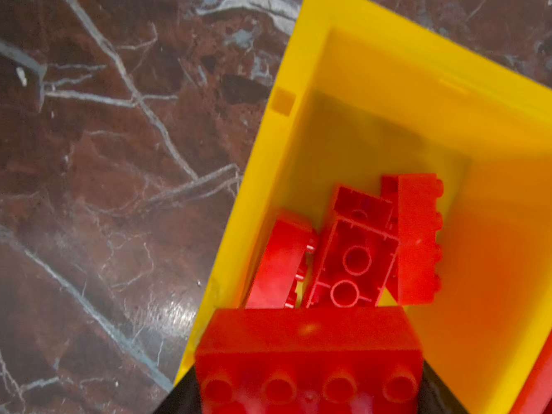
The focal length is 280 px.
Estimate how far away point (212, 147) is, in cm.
16.4
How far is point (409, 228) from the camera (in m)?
0.137
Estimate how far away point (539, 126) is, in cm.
9.6
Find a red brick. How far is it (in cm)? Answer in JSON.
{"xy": [308, 354], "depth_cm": 7.2}
